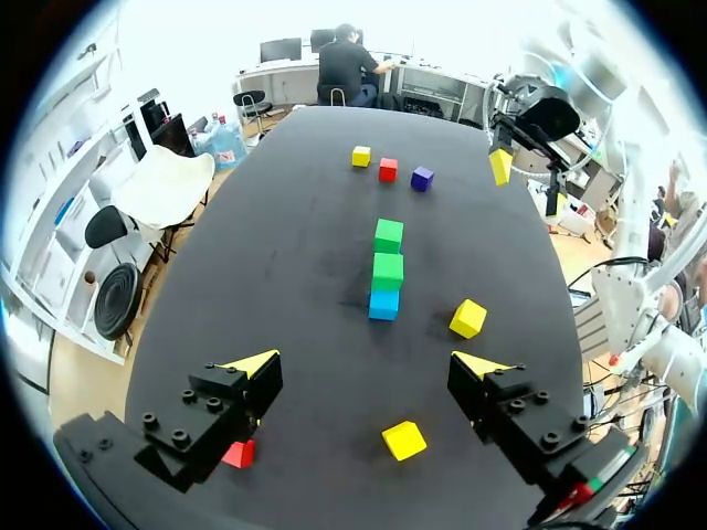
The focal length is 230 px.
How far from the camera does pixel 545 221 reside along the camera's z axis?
152.2 centimetres

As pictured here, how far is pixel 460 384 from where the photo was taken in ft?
0.286

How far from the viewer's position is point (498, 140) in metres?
0.205

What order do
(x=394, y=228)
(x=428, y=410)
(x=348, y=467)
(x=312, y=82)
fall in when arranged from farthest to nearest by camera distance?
(x=312, y=82) > (x=394, y=228) > (x=428, y=410) > (x=348, y=467)

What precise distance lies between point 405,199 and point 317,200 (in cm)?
14.9

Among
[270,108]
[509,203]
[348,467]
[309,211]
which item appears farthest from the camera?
[270,108]

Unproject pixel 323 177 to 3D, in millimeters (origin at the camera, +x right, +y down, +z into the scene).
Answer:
(-77, -173, 404)

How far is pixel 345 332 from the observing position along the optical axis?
255 millimetres

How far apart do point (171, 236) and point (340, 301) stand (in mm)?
1198

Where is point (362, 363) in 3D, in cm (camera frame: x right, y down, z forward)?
(-0.2, 10.1, 23.7)

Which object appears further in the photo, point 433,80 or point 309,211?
point 433,80

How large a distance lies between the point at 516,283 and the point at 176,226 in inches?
55.12

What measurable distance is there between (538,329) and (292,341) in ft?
1.102

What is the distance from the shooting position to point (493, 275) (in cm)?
30.8

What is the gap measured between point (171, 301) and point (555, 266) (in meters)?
0.643

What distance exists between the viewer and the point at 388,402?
0.215 metres

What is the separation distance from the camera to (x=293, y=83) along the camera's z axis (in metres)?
2.284

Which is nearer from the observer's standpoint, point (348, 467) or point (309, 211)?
point (348, 467)

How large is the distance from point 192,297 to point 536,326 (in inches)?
19.42

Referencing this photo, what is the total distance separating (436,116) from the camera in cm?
192.6

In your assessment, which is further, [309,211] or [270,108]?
[270,108]

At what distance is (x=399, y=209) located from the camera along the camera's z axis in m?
0.367

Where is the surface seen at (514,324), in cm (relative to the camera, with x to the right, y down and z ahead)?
(20.7, 7.5, 26.7)
